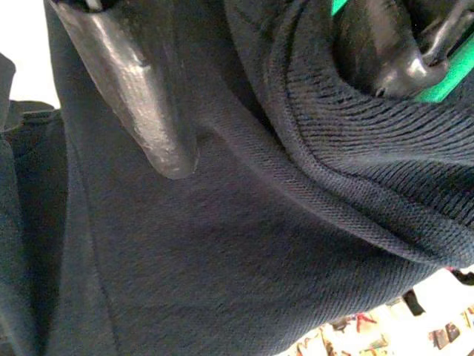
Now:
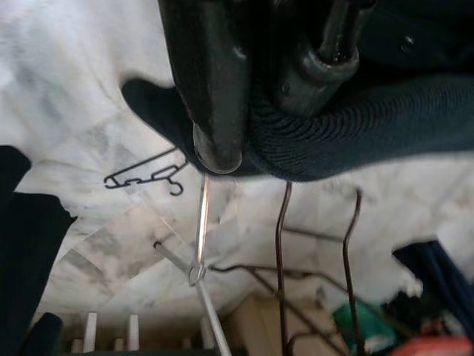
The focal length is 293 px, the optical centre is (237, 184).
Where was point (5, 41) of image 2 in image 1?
out of view
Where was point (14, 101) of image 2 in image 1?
out of view
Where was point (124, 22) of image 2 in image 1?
out of view
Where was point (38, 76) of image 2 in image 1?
out of view
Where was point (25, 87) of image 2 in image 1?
out of view
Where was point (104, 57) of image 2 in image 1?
out of view
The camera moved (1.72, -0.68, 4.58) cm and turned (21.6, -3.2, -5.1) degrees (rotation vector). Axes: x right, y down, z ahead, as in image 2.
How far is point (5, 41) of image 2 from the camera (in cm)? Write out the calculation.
Same point in image 1: out of view, so can't triangulate
Depth: about 62.2 cm
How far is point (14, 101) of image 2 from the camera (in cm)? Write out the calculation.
Same point in image 1: out of view, so can't triangulate
Depth: about 69.4 cm
